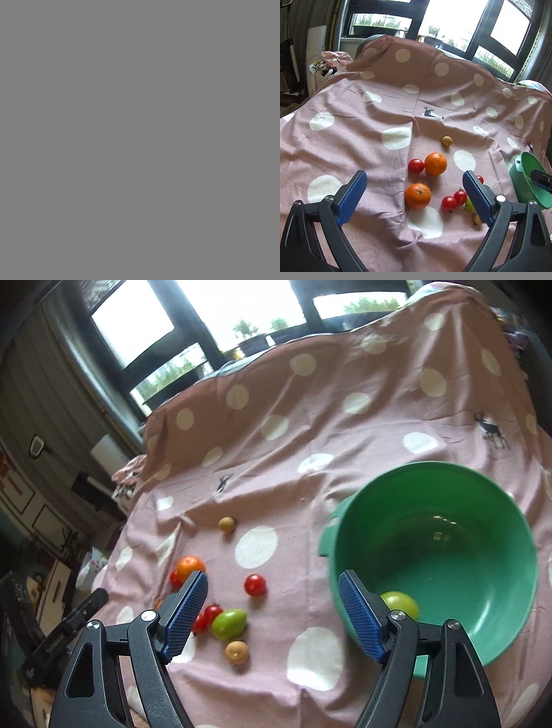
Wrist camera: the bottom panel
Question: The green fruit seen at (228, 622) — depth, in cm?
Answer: about 22 cm

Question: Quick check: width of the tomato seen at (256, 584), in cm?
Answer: about 3 cm

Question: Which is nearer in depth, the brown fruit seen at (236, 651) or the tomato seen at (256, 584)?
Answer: the brown fruit

